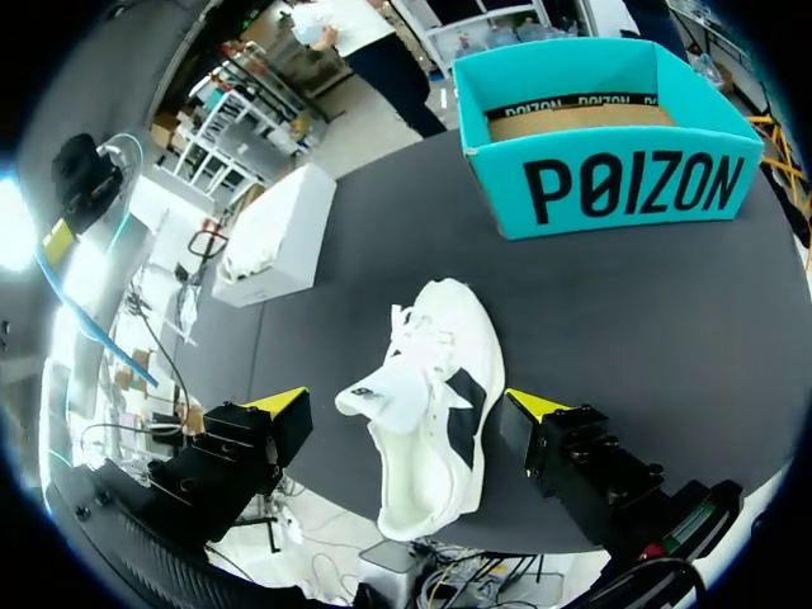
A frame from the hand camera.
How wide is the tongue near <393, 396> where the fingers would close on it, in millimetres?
The tongue near <393, 396>: about 59 millimetres.
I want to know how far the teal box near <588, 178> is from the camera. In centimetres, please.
Somewhere near 20.6 centimetres.
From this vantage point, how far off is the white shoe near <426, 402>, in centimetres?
It's roughly 21.3 centimetres from the lens.
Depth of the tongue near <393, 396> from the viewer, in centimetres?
Depth: 20.0 centimetres.
